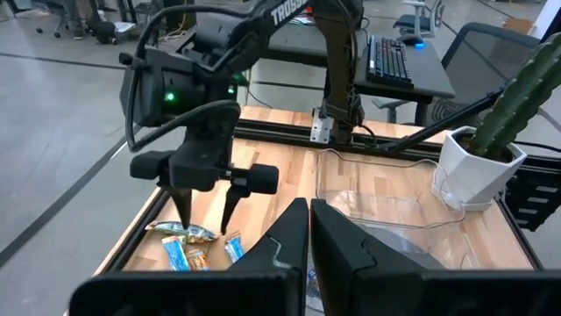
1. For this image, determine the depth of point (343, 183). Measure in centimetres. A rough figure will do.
Approximately 67 cm.
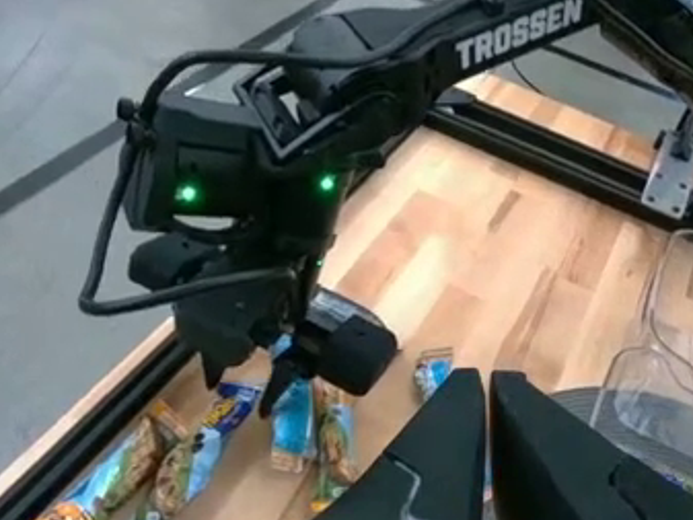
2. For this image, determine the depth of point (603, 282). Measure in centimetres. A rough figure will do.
Approximately 66 cm.
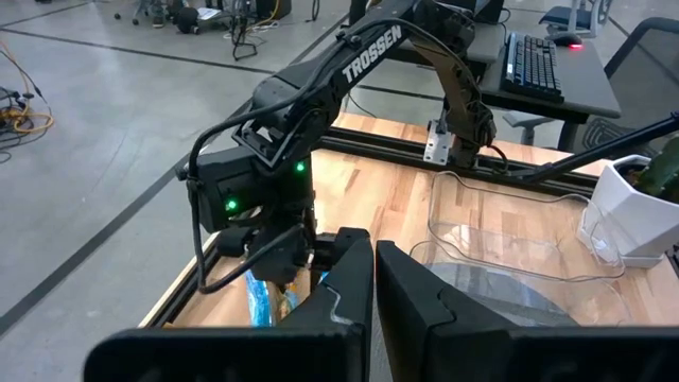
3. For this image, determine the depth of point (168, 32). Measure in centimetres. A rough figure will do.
Approximately 380 cm.
